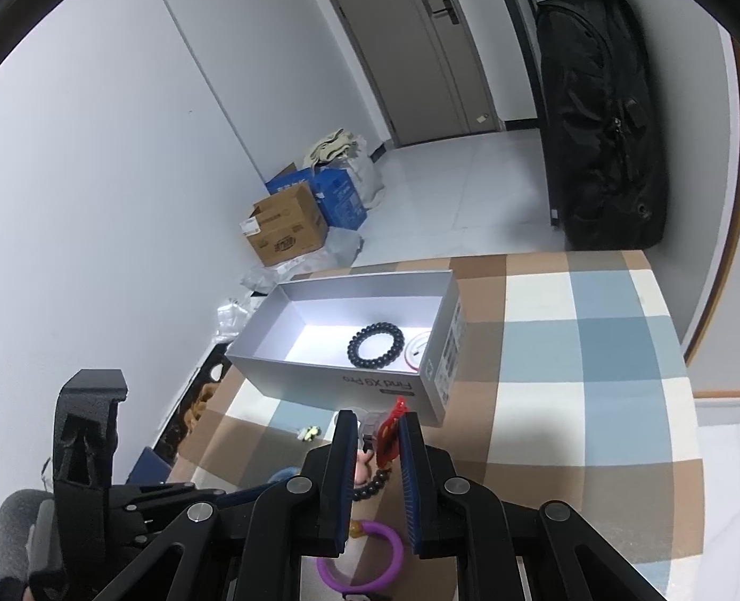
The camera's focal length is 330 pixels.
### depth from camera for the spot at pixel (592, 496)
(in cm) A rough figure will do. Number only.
13

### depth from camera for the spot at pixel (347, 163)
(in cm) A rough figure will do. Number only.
142

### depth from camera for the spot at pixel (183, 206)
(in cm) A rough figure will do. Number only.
99

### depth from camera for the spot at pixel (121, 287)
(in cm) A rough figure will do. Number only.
79

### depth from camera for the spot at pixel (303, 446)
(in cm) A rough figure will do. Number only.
24

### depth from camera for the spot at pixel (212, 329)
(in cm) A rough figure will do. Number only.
109

